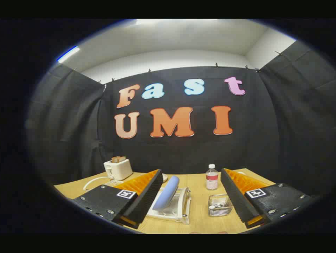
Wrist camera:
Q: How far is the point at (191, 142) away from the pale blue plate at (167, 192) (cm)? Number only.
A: 57.6
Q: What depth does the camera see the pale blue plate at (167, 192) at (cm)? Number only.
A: 27.8
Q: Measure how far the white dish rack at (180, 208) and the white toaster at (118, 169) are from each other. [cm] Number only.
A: 56.0
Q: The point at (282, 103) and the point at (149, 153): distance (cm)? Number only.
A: 118.0
